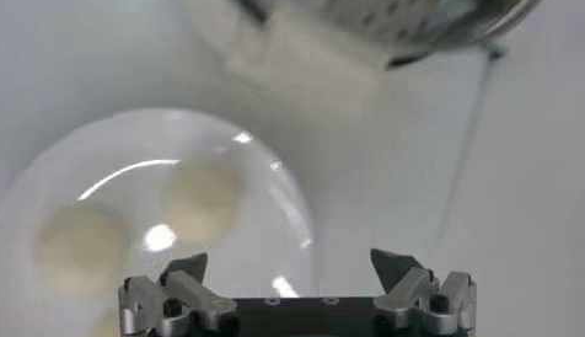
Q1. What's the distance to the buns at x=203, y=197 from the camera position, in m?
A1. Depth: 0.412 m.

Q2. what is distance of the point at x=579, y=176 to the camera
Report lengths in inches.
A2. Estimated at 24.6 in.

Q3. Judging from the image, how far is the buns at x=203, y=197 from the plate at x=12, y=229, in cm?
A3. Straight line: 16.9 cm.

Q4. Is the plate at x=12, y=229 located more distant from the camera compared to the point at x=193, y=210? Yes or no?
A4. no

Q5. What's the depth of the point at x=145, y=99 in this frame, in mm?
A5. 388 mm or so.

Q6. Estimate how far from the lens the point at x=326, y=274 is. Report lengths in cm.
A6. Roughly 47.8 cm from the viewpoint.

